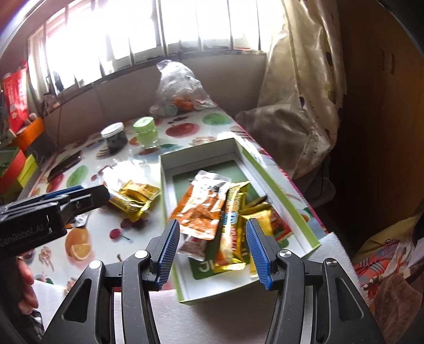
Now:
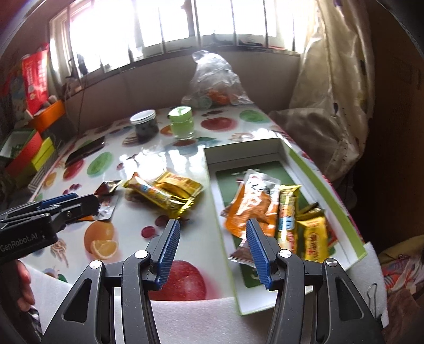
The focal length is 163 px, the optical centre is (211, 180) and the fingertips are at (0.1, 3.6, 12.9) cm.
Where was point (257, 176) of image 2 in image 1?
[207, 176]
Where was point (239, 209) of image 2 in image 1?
[185, 207]
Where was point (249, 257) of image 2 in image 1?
[194, 251]
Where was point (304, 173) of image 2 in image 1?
[255, 169]
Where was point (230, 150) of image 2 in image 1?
[185, 154]
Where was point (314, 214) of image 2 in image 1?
[260, 208]
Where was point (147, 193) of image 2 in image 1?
[112, 199]
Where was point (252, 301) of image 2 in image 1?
[200, 292]
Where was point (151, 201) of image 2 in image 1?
[117, 206]
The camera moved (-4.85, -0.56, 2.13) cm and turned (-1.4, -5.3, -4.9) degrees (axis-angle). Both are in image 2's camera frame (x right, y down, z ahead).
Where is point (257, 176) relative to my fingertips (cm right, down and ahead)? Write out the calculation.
Match in image 1: (207, 176)
Lens distortion: small
Without the rotation = (207, 176) rotated by (1.4, 5.3, 4.9) degrees = (223, 172)
Disparity in x = 223 - 257 = -34 px
Pixels from centre = 223 - 211 = 12 px
Depth = (focal length * move right - pixels from centre * move ahead) / disparity = (163 * (-4.85) - 12 * 2.13) / (-34) = (-790.55 - 25.56) / (-34) = -816.11 / (-34) = 24.0 cm
Right of the camera: about 7.0 cm
Down from the camera: about -0.6 cm
Offset = (right, down, depth) - fingertips = (7.0, -0.6, 24.0) - (0.1, 3.6, 12.9) = (6.9, -4.2, 11.1) cm
If I closed now, would that point be between the fingertips? no
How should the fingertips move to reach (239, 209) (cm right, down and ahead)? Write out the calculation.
Match in image 1: (185, 207)
Lens distortion: small
Without the rotation = (185, 207) rotated by (1.4, 5.3, 4.9) degrees = (198, 201)
Disparity in x = 198 - 239 = -41 px
Pixels from centre = 198 - 211 = -13 px
Depth = (focal length * move right - pixels from centre * move ahead) / disparity = (163 * (-4.85) - (-13) * 2.13) / (-41) = (-790.55 - (-27.69)) / (-41) = -762.86 / (-41) = 18.6 cm
Right of the camera = (x - centre x) * depth / focal length = (239 - 211) * 18.6 / 163 = 3.2 cm
Down from the camera = (y - centre y) * depth / focal length = (209 - 180) * 18.6 / 163 = 3.3 cm
Offset = (right, down, depth) - fingertips = (3.2, 3.3, 18.6) - (0.1, 3.6, 12.9) = (3.1, -0.3, 5.7) cm
If I closed now, would that point be between the fingertips? no
